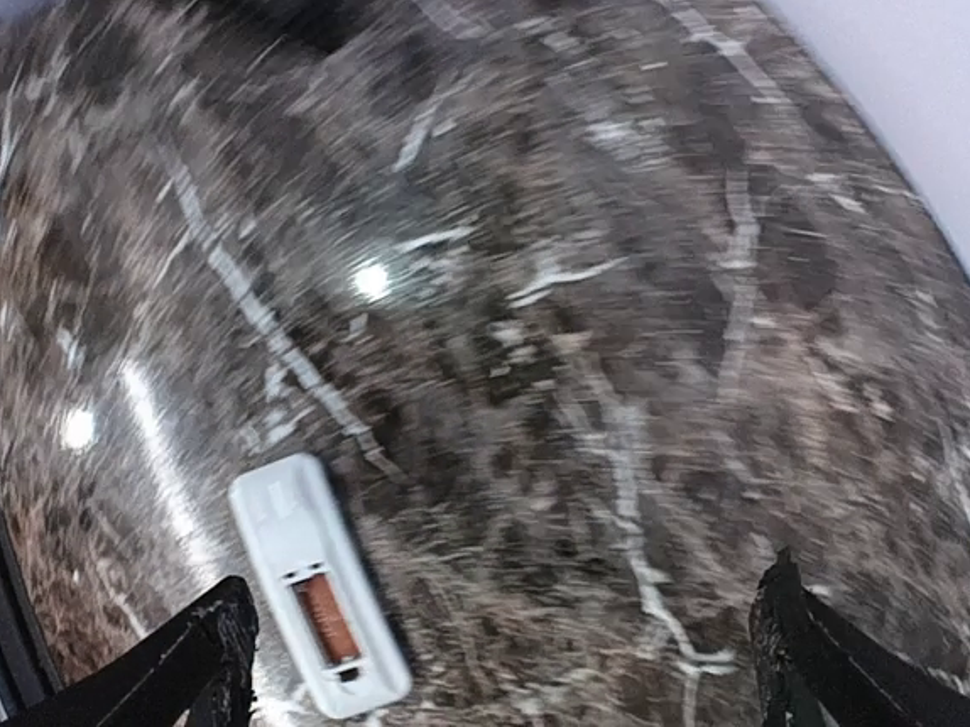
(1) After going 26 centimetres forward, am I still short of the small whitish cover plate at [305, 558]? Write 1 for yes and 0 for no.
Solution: 0
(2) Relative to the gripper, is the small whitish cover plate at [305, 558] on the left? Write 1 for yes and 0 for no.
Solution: 1
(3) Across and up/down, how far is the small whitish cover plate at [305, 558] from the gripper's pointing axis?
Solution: 9.4 centimetres left / 12.0 centimetres down
